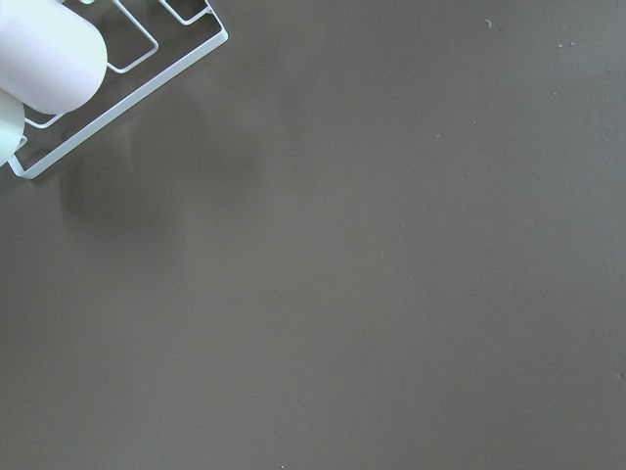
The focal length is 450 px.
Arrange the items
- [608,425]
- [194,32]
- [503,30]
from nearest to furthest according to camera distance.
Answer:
[608,425] < [503,30] < [194,32]

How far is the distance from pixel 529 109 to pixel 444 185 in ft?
0.307

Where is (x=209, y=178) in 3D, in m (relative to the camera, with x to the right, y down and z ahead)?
(-0.091, -0.052, 0.401)

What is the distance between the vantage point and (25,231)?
41.6 cm

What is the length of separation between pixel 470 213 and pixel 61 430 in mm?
400

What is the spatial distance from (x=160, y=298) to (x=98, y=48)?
0.665ft

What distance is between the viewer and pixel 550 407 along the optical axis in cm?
35.7

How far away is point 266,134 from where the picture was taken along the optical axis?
398 millimetres

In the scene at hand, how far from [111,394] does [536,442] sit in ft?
1.162

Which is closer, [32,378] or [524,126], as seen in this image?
[524,126]

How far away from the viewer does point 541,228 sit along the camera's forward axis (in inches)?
14.46

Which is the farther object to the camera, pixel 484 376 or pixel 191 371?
pixel 191 371

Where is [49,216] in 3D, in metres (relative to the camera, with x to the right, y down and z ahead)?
(-0.241, -0.019, 0.415)

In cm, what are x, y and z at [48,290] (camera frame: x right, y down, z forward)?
(-23.9, 4.7, 41.0)

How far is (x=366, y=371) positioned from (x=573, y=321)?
0.555 ft

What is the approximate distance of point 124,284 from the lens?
40.3cm

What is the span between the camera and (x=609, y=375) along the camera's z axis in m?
0.354

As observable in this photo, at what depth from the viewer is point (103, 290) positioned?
1.327 feet

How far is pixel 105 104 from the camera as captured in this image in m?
0.414

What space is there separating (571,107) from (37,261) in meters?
0.482

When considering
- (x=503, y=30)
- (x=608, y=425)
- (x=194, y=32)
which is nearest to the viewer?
(x=608, y=425)

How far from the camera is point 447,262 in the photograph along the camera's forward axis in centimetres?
37.3

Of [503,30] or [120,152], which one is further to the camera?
[120,152]
